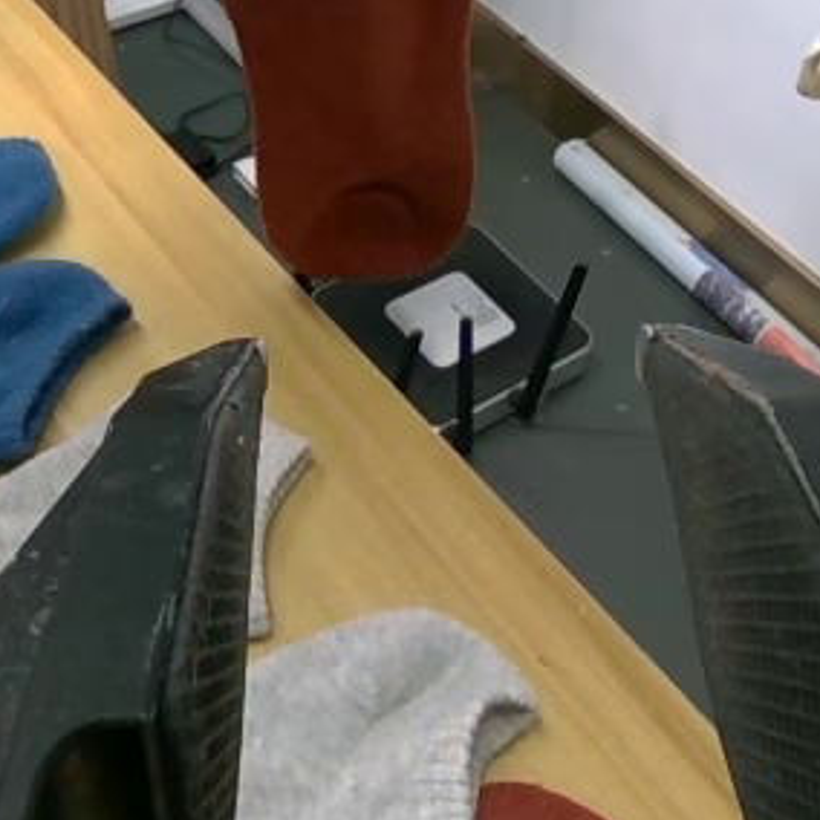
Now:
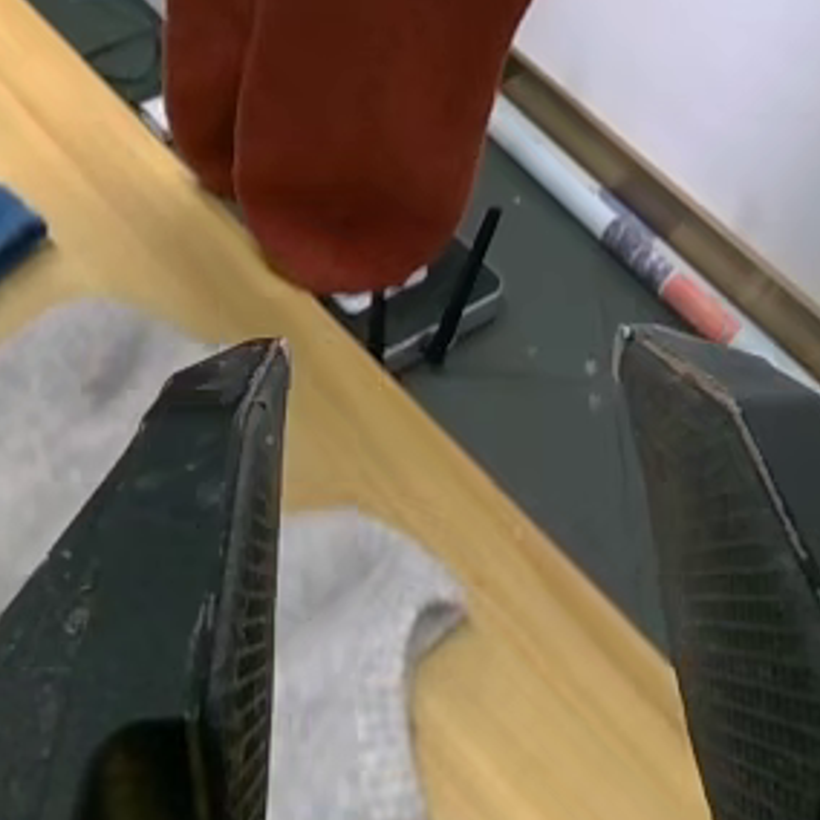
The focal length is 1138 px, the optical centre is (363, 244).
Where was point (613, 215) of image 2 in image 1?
[705, 267]
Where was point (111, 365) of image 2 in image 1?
hidden
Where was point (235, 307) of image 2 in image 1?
[303, 383]
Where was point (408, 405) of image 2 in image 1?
[475, 483]
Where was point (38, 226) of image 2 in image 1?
[123, 308]
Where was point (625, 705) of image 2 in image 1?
[686, 790]
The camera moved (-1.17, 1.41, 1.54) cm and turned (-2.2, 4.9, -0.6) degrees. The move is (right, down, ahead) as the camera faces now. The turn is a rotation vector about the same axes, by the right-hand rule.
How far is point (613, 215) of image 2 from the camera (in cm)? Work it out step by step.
In image 1: (705, 267)
Lens distortion: small
Corrected for the turn = (705, 267) rotated by (2.2, -4.9, 0.6) degrees = (601, 226)
Disparity in x = 601 - 613 = -12 px
Pixels from centre = 601 - 363 = 238 px
Depth = (focal length * move right - pixels from centre * move ahead) / disparity = (1138 * (-1.17) - 238 * 1.54) / (-12) = (-1331.46 - 366.52) / (-12) = -1697.98 / (-12) = 141.5 cm
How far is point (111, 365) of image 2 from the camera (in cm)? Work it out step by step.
In image 1: hidden, so can't triangulate
Estimated depth ~ 39.6 cm
